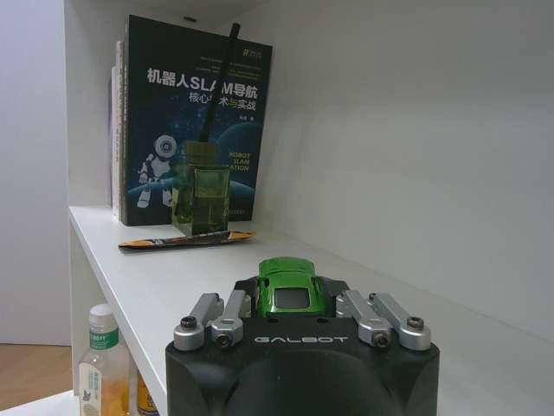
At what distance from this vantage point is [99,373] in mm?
495

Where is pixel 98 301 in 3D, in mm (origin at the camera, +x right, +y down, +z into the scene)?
(-308, 159, 595)

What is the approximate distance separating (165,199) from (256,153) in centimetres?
14.9

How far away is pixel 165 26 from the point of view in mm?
415

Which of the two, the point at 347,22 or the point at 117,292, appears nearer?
the point at 117,292

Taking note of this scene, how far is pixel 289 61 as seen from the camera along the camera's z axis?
1.469 ft

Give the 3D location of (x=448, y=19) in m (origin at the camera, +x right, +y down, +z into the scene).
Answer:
(0.145, -0.158, 0.277)

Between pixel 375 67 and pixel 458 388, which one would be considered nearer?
pixel 458 388

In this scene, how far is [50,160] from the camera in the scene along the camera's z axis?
62.84 inches

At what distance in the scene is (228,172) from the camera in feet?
1.341

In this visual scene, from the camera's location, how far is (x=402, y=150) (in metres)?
0.318

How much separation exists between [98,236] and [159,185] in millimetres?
102

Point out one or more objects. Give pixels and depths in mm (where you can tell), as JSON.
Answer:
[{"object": "flat brown packet", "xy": [186, 240], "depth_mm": 373}, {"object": "car", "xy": [289, 278]}, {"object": "diffuser bottle", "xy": [200, 193], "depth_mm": 397}]

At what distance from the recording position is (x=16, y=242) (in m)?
1.559

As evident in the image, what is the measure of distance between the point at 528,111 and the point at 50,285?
195.8 centimetres

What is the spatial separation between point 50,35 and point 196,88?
5.198 feet

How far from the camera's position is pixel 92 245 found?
358 millimetres
